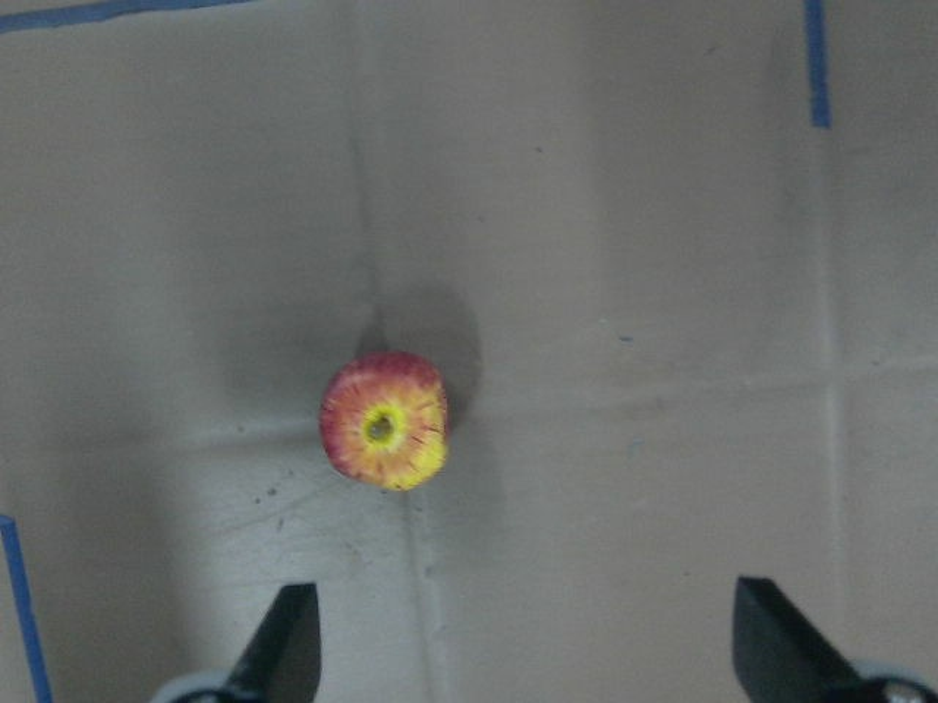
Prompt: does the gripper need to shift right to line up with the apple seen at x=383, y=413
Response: no

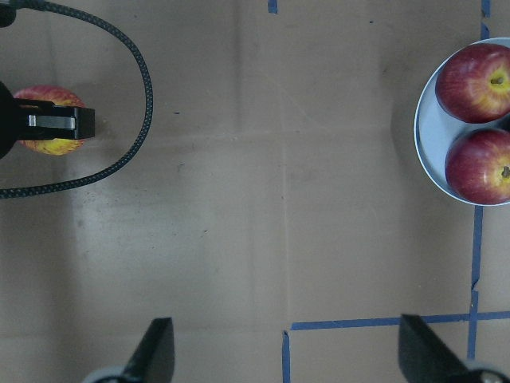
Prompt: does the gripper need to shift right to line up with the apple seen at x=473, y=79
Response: yes

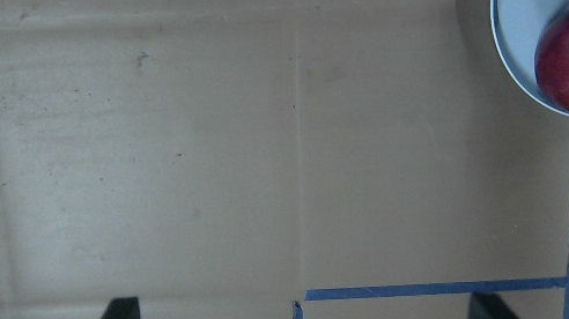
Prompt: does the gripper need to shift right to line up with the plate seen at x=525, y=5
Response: yes

